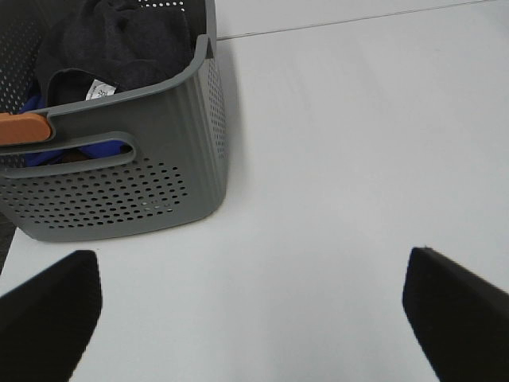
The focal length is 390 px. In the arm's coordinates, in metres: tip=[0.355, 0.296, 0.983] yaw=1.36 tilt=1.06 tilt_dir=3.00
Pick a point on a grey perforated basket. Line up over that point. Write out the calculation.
Grey perforated basket: at (136, 192)
Where the gripper would land: below the picture
Error right in the picture ≈ -0.130 m
Error up in the picture ≈ 0.175 m
Picture right, in the arm's axes = (cos(yaw), sin(yaw)) = (cos(1.36), sin(1.36)) = (0.209, 0.978)
Picture up, in the arm's axes = (-sin(yaw), cos(yaw)) = (-0.978, 0.209)
Move = error right × picture right + error up × picture up = -0.130 × (0.209, 0.978) + 0.175 × (-0.978, 0.209) = (-0.198, -0.091) m
New position = tip + move = (0.355, 0.296) + (-0.198, -0.091) = (0.157, 0.205) m
Length of the move = √((-0.198)² + (-0.091)²) = 0.218 m
Lined up already (within 0.02 m)? 0.218 ≥ 0.02, so no
